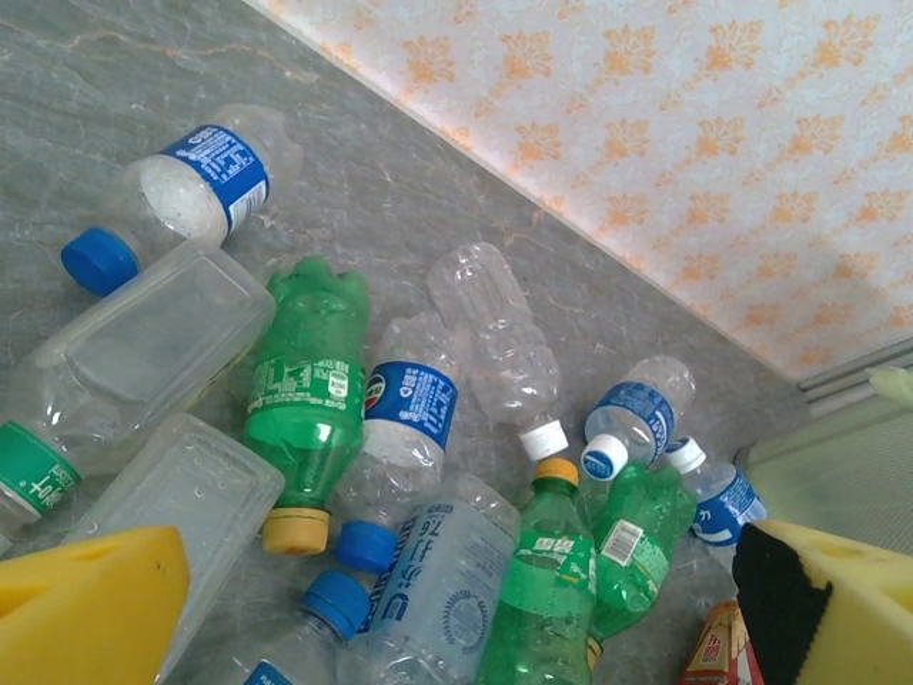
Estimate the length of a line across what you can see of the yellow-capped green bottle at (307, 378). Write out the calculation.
True size ≈ 15.9 cm
Edge pixels: (295, 553), (316, 257)
Size in the image = sqrt((316 - 295)^2 + (553 - 257)^2) = 297 px
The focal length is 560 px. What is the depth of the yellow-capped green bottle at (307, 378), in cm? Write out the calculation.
Depth = focal length * true size / size in the image = 560 * 15.9 / 297 = 30.0 cm
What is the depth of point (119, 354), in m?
0.236
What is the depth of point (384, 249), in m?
0.441
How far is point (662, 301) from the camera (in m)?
0.697
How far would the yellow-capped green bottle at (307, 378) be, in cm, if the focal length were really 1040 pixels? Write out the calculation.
Depth = focal length * true size / size in the image = 1040 * 15.9 / 297 = 55.7 cm
